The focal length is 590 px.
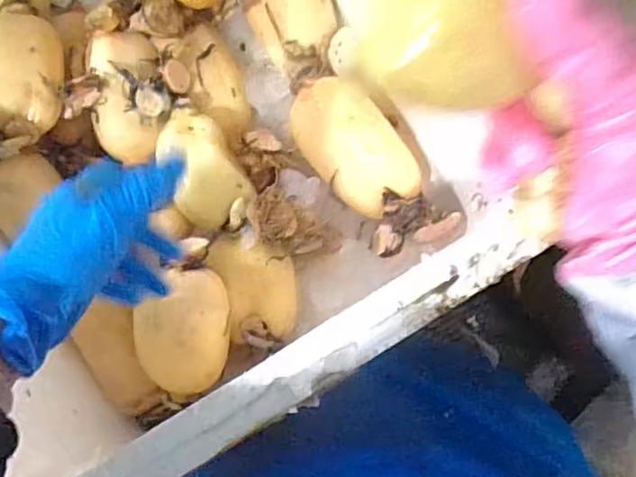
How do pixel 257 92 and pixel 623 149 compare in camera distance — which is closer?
pixel 623 149

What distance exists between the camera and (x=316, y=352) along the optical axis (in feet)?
1.076

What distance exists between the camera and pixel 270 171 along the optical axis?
0.560m

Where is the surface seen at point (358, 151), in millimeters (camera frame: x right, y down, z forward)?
(37, -79, 531)

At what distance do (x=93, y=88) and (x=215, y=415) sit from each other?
0.351 meters

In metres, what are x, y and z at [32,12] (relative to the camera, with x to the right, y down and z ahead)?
(-0.279, -0.221, 0.572)

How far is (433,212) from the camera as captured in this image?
1.762ft

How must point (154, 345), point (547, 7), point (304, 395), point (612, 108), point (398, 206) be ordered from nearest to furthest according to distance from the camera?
1. point (547, 7)
2. point (612, 108)
3. point (304, 395)
4. point (154, 345)
5. point (398, 206)

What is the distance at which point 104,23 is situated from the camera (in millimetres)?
537

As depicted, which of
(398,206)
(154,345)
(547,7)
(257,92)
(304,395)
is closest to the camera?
(547,7)

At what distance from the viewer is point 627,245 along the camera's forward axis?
0.787 feet

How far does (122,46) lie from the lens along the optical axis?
543mm

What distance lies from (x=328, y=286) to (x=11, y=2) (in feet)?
1.338

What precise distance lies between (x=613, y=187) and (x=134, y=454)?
0.278 m

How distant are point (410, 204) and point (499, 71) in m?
0.337

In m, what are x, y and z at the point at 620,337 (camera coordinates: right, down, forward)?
(0.132, 0.043, 0.256)

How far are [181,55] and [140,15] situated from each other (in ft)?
0.168

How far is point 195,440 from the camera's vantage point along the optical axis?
12.98 inches

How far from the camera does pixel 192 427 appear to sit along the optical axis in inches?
12.89

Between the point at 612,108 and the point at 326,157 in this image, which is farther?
the point at 326,157

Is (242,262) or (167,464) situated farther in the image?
(242,262)

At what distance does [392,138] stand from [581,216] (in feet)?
0.963

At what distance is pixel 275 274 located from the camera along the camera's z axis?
0.537 meters
